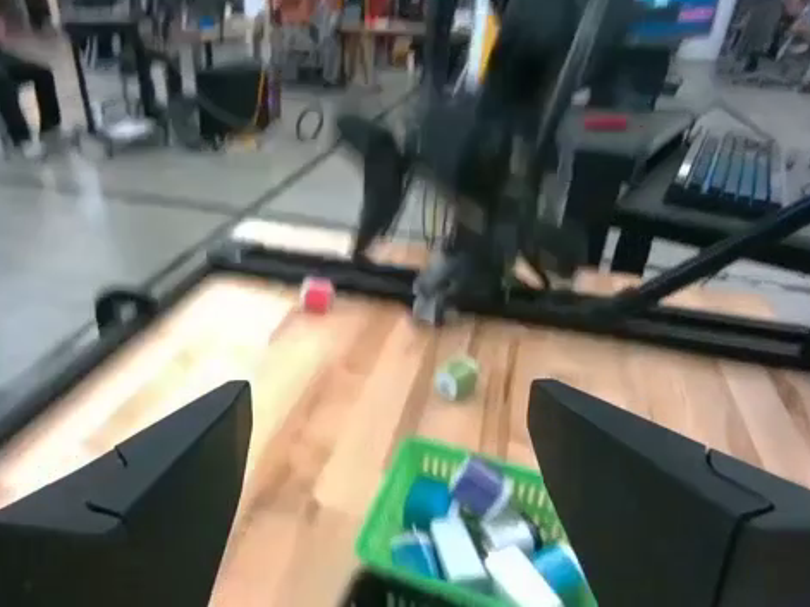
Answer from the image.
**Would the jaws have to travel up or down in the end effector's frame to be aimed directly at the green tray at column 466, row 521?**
down

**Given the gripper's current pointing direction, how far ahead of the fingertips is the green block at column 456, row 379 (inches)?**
15.1 in

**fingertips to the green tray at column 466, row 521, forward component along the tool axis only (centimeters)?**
21.3 cm

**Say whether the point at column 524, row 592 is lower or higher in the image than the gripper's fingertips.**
lower

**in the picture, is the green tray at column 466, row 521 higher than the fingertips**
no

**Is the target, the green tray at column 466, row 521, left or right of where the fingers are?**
right

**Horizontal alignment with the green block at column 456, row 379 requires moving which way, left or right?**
right

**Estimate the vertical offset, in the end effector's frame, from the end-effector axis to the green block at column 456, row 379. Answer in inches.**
7.8 in down

